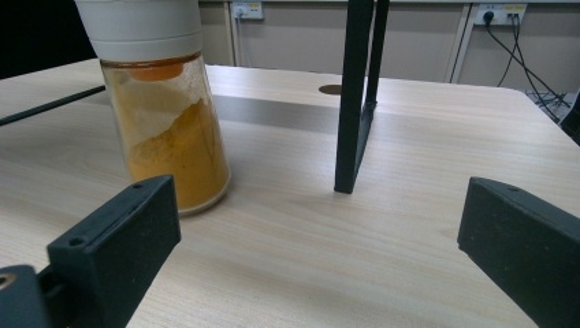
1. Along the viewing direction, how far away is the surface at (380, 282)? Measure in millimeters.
About 98 mm
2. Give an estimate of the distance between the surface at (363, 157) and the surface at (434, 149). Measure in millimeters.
About 47 mm
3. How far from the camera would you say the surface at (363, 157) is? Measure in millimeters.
About 169 mm
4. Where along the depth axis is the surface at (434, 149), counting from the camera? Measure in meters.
About 0.178 m
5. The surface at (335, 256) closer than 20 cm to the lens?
Yes
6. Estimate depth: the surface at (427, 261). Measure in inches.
About 4.2 in
